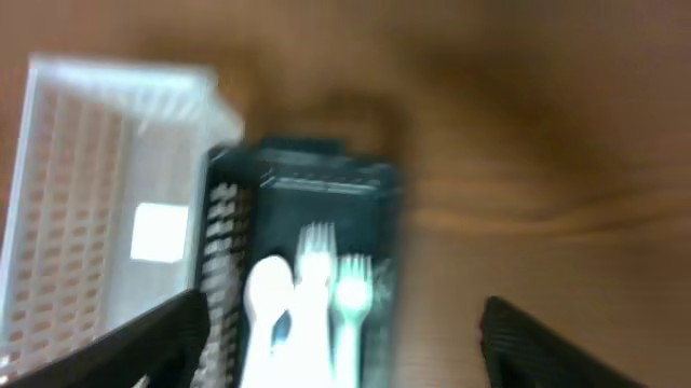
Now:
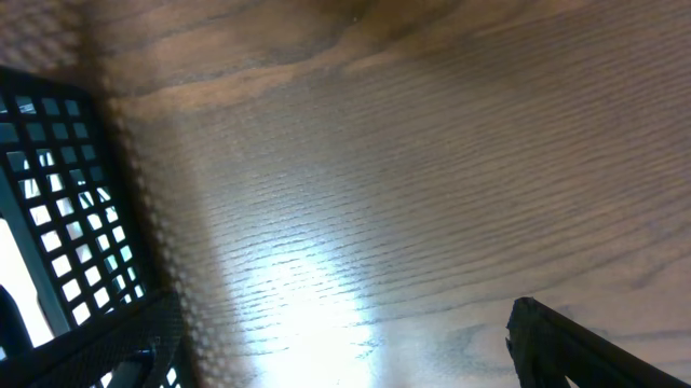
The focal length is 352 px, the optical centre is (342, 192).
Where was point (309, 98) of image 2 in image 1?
[524, 247]
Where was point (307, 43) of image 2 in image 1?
[534, 211]
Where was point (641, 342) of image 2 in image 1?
out of view
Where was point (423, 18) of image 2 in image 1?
[619, 220]
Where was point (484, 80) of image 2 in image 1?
[653, 274]
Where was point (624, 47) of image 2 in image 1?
out of view
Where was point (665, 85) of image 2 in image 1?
out of view
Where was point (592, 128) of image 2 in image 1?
out of view
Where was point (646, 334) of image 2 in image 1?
out of view
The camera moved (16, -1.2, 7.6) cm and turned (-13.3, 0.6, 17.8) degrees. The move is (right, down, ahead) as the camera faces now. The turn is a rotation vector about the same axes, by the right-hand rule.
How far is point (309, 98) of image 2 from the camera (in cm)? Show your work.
Same point in image 1: (524, 247)
Lens distortion: small
Without the rotation = (524, 247) rotated by (13.3, -0.6, -17.8) degrees = (517, 108)
Parallax in x = 517 − 309 = 208 px
Pixels from centre = 517 − 342 = 175 px
Depth = (focal length × move right − pixels from centre × move ahead) ÷ parallax = (352 × 16 − 175 × 7.6) ÷ 208 = (5632 − 1330) ÷ 208 = 4302 ÷ 208 = 20.7 cm
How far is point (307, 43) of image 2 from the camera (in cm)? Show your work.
Same point in image 1: (534, 211)
Lens distortion: small
Without the rotation = (534, 211) rotated by (13.3, -0.6, -17.8) degrees = (519, 69)
Parallax in x = 519 − 307 = 212 px
Pixels from centre = 519 − 342 = 177 px
Depth = (focal length × move right − pixels from centre × move ahead) ÷ parallax = (352 × 16 − 177 × 7.6) ÷ 212 = (5632 − 1345.2) ÷ 212 = 4286.8 ÷ 212 = 20.2 cm
